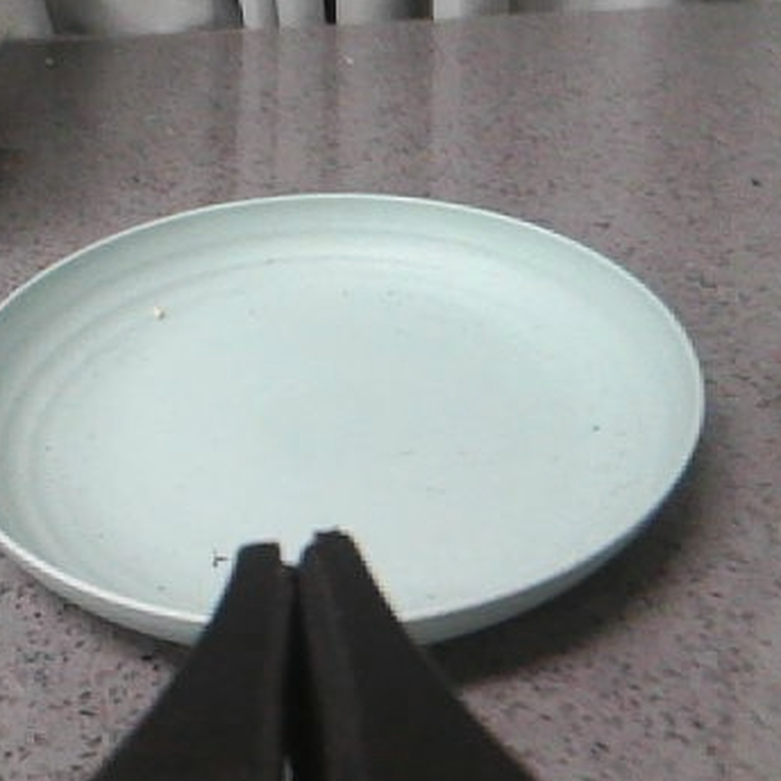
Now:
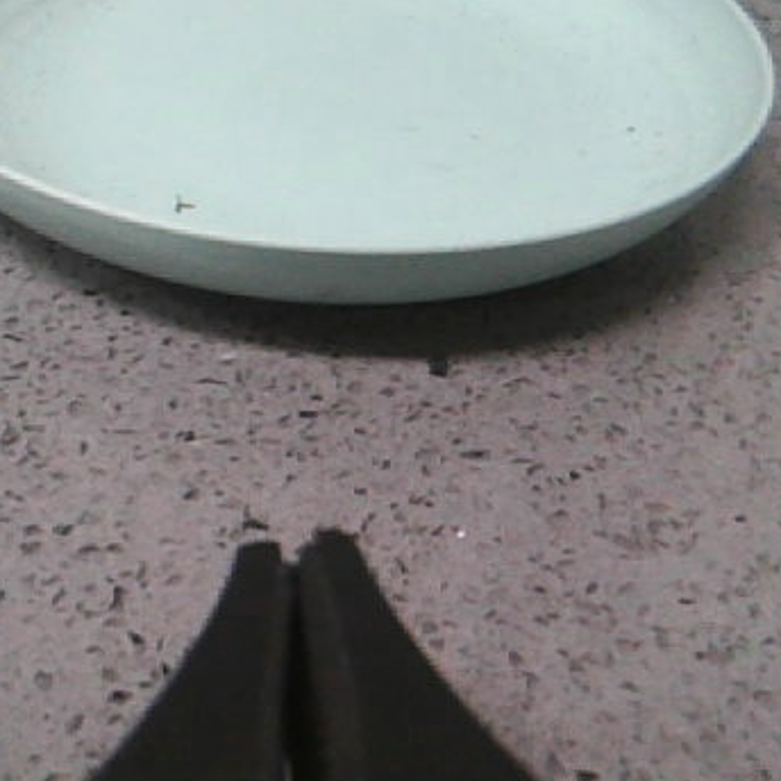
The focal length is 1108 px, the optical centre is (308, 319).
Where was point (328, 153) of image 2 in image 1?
[338, 487]
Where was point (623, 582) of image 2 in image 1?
out of view
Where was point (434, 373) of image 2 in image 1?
hidden
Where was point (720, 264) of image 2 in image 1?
[683, 560]
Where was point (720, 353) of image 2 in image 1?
[687, 656]
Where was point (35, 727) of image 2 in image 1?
out of view
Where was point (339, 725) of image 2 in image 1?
on the gripper
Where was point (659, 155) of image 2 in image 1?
[621, 457]
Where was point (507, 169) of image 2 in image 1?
[492, 485]
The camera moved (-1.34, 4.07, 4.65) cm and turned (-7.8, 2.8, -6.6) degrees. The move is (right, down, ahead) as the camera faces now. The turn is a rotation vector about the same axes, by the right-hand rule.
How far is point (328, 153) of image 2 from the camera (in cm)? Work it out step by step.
Same point in image 1: (338, 487)
Lens distortion: small
Corrected for the turn = (338, 487) rotated by (7.8, -2.8, 6.6) degrees = (273, 334)
Disparity in y = 334 - 153 = 181 px
Pixels from centre = 334 - 319 = 15 px
Depth = (focal length × move down - pixels from centre × move ahead) / disparity = (1108 × 4.07 - 15 × 4.65) / 181 = (4509.56 - 69.75) / 181 = 4439.81 / 181 = 24.5 cm
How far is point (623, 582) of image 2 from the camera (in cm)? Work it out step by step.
Same point in image 1: out of view, so can't triangulate
Depth ≈ 16.4 cm
